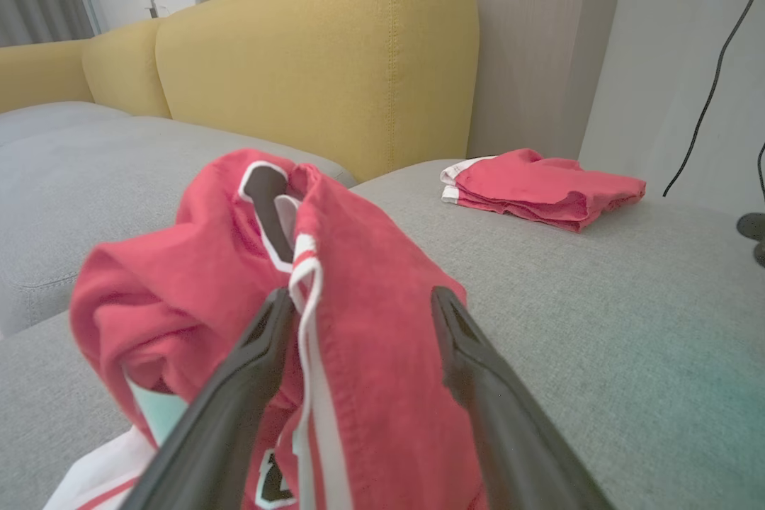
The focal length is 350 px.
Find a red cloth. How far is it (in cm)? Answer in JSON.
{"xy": [176, 285], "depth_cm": 8.8}
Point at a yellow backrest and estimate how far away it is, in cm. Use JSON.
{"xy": [339, 78], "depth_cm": 64.6}
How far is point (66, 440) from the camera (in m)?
0.156
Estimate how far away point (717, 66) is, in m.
0.674
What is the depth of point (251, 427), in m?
0.072
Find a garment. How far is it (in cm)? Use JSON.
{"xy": [521, 185], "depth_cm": 34.2}
